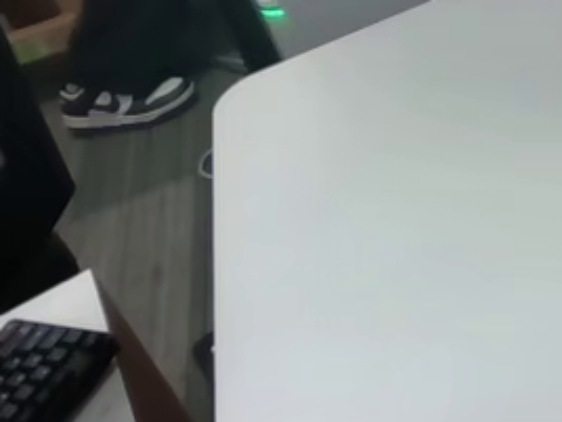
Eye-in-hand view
Compute the depth difference, the spot at pixel 99,137 minus the spot at pixel 470,343.
a: 0.57 m
b: 0.31 m
c: 1.02 m
d: 1.84 m
d: 1.84 m
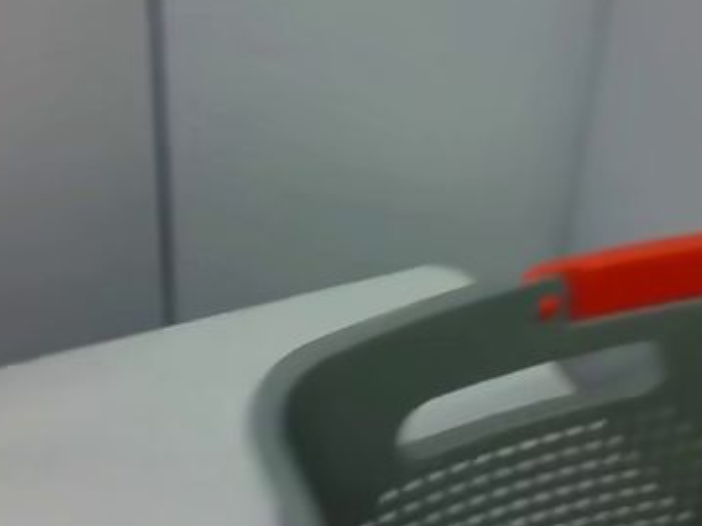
Compute the depth difference, the spot at pixel 34,474 minus the spot at pixel 667,394.
a: 0.12 m
b: 0.24 m
a: 0.12 m
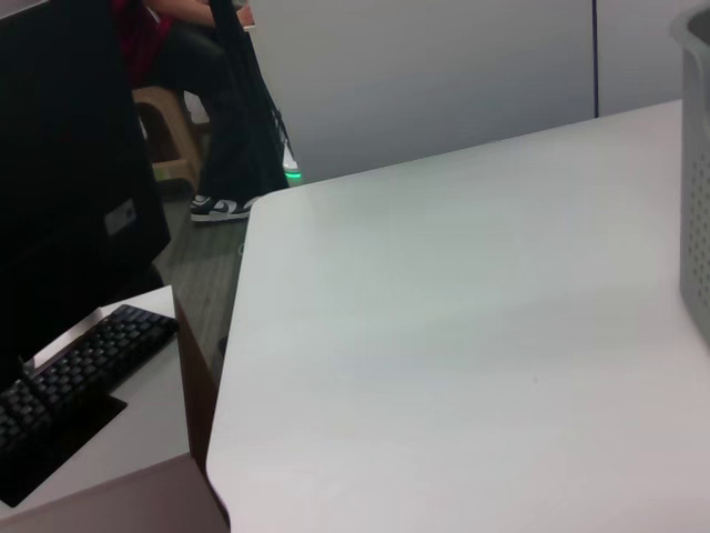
Compute the depth difference, the spot at pixel 198,361 minus the spot at pixel 58,204.
a: 0.52 m
b: 0.27 m
c: 1.01 m
b: 0.27 m
